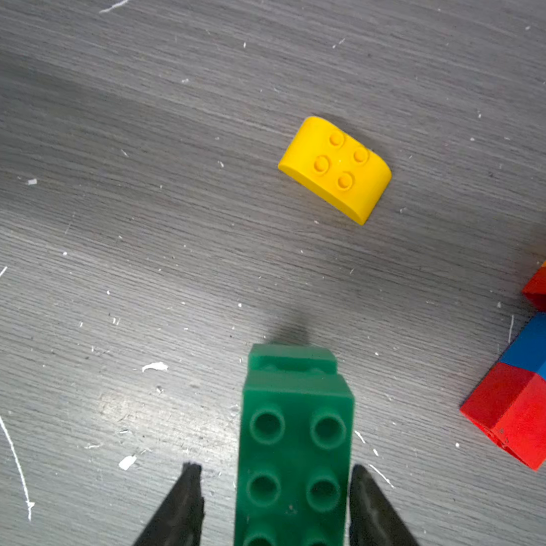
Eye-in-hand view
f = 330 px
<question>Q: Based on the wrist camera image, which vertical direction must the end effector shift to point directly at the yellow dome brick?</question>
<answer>up</answer>
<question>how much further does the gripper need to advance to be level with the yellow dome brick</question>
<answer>13.3 cm</answer>
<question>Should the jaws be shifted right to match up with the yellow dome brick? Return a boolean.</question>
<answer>true</answer>
